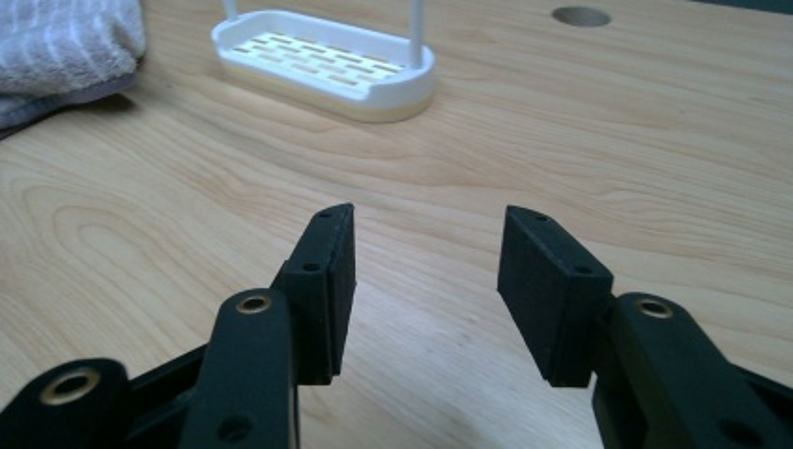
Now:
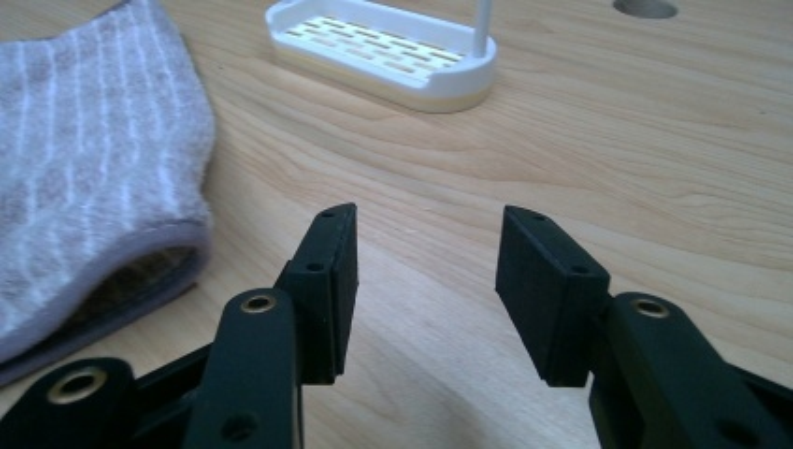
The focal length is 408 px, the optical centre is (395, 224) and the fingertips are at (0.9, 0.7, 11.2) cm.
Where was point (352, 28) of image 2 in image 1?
[299, 44]
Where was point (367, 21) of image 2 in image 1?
[314, 36]
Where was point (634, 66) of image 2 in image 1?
[569, 72]
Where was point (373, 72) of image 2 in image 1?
[316, 85]
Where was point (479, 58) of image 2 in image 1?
[417, 69]
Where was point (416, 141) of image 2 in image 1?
[357, 151]
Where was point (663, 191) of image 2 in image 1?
[588, 189]
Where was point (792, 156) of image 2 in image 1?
[704, 151]
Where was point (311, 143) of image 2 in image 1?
[255, 156]
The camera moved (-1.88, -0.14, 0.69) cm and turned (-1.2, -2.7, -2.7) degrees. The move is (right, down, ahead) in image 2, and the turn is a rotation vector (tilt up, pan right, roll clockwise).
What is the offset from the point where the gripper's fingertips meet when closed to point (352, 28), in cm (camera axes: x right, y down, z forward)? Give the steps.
In image 1: (299, 44)
Lens distortion: small
Corrected for the turn = (299, 44) rotated by (1.2, 2.7, 2.7) degrees = (327, 32)
Shift in x = 327 - 352 = -25 px
Pixels from centre = 327 - 395 = -68 px
Depth = (focal length * move right - pixels from centre * move ahead) / shift = (408 * (-1.88) - (-68) * 0.69) / (-25) = (-767.04 - (-46.92)) / (-25) = -720.12 / (-25) = 28.8 cm
Right of the camera = (x - centre x) * depth / focal length = (352 - 395) * 28.8 / 408 = -3.0 cm
Down from the camera = (y - centre y) * depth / focal length = (28 - 224) * 28.8 / 408 = -13.8 cm
Offset = (right, down, depth) - fingertips = (-3.0, -13.8, 28.8) - (0.9, 0.7, 11.2) = (-3.9, -14.5, 17.6) cm
Between the fingers? no
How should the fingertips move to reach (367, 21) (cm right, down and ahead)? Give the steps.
In image 1: (314, 36)
Lens distortion: small
Corrected for the turn = (314, 36) rotated by (1.2, 2.7, 2.7) degrees = (342, 24)
Shift in x = 342 - 367 = -25 px
Pixels from centre = 342 - 395 = -53 px
Depth = (focal length * move right - pixels from centre * move ahead) / shift = (408 * (-1.88) - (-53) * 0.69) / (-25) = (-767.04 - (-36.57)) / (-25) = -730.47 / (-25) = 29.2 cm
Right of the camera = (x - centre x) * depth / focal length = (367 - 395) * 29.2 / 408 = -2.0 cm
Down from the camera = (y - centre y) * depth / focal length = (21 - 224) * 29.2 / 408 = -14.5 cm
Offset = (right, down, depth) - fingertips = (-2.0, -14.5, 29.2) - (0.9, 0.7, 11.2) = (-2.9, -15.2, 18.0) cm
Between the fingers? no
